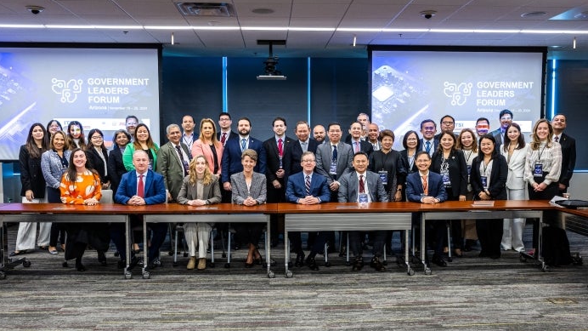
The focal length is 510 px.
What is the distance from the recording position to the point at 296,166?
5980 millimetres

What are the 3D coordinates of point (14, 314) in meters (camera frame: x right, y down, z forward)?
(-2.06, 1.09, 3.74)

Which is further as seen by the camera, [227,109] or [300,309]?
[227,109]

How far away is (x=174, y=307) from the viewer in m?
3.86

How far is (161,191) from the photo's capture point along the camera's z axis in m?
5.15

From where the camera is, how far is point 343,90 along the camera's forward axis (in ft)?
32.8

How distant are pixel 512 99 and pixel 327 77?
3407 millimetres

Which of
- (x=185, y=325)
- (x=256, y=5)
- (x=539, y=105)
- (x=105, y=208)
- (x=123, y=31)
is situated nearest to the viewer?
(x=185, y=325)

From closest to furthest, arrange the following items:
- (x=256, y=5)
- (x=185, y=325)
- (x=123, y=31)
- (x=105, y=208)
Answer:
(x=185, y=325) < (x=105, y=208) < (x=256, y=5) < (x=123, y=31)

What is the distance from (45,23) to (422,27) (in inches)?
199

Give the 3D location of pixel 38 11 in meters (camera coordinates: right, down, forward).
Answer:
(-3.01, -1.81, 5.99)

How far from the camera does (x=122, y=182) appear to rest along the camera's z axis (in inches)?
199

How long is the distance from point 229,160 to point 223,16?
5.90 ft

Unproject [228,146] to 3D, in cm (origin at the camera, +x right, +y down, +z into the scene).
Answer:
(-76, -22, 591)

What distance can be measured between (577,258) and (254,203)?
339 cm

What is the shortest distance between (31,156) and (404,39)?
545 cm

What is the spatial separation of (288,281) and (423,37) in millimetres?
4672

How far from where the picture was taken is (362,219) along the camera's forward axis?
4652 mm

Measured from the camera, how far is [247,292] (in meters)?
4.26

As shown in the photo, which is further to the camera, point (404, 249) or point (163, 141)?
point (163, 141)

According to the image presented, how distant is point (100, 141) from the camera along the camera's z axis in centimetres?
613

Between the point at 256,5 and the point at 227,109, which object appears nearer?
the point at 256,5

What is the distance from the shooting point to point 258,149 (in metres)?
6.02
